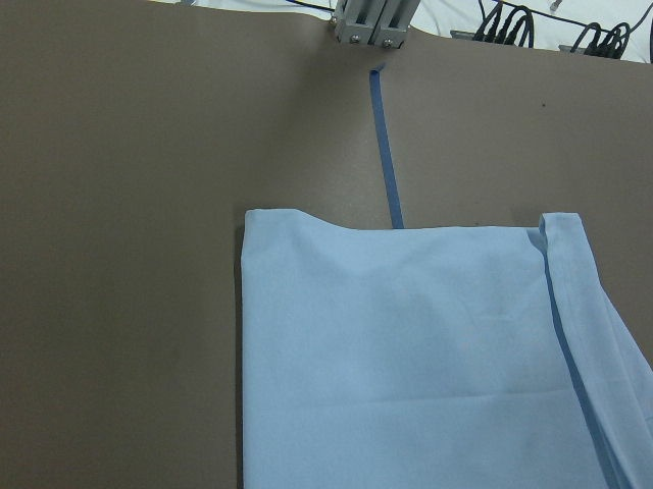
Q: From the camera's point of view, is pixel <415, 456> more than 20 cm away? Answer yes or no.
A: yes
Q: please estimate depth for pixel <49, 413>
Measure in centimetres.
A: 28.3 cm
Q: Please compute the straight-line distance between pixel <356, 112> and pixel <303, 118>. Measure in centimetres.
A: 5.1 cm
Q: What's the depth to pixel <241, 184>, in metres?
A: 0.373 m
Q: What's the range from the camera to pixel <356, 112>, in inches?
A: 16.9 in
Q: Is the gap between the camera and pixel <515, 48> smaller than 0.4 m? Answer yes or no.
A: no
